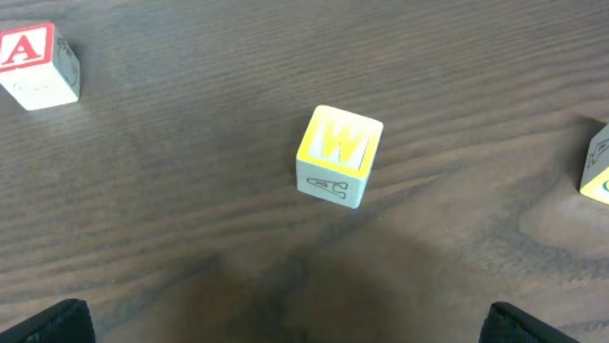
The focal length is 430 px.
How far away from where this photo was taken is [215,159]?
0.683 ft

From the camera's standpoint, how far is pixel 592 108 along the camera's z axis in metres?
0.222

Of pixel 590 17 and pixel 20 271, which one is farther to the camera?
pixel 590 17

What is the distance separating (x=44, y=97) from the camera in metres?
0.217

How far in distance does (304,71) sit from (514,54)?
117 mm

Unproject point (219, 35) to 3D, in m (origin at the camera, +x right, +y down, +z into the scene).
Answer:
(-0.050, -0.080, 0.248)

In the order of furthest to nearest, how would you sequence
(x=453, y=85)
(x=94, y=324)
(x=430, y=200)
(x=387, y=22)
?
(x=387, y=22)
(x=453, y=85)
(x=430, y=200)
(x=94, y=324)

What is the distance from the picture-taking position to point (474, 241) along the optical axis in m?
0.189

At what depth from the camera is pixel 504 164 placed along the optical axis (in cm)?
20.7

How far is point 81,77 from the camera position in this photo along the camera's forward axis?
0.768ft

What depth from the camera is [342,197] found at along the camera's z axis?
0.625 feet

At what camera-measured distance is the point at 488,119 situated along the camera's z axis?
219mm

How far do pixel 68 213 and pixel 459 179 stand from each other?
186mm

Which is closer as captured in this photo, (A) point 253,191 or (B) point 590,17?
(A) point 253,191

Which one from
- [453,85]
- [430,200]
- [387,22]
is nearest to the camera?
[430,200]

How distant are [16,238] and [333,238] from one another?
0.147 metres

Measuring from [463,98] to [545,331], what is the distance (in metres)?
0.166

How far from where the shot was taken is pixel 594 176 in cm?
18.9

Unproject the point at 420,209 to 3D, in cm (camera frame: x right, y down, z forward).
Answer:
(5.2, 1.7, 19.6)

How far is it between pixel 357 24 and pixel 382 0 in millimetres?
26

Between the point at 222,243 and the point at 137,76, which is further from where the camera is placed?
the point at 137,76

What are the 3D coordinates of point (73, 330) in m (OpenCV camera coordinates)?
(-0.048, 0.033, 0.085)
